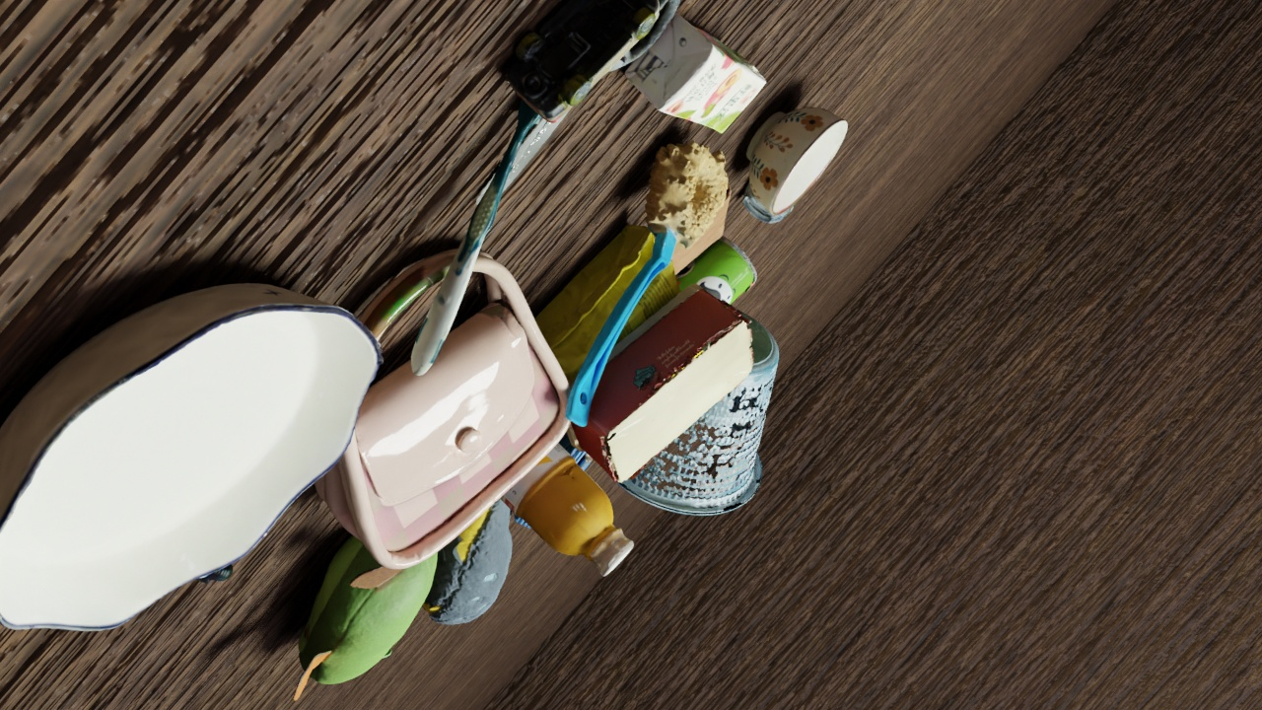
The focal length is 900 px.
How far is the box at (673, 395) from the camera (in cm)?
76.7
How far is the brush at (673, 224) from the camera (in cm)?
71.8
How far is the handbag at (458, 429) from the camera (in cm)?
62.1
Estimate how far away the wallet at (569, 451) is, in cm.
105.4
